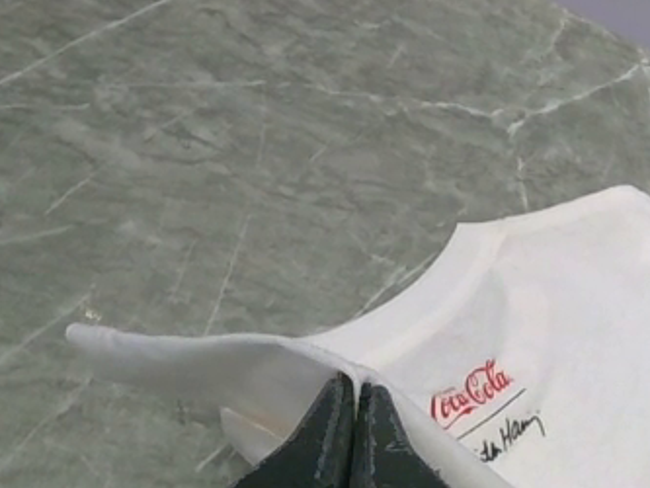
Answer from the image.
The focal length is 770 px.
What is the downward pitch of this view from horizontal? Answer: 54°
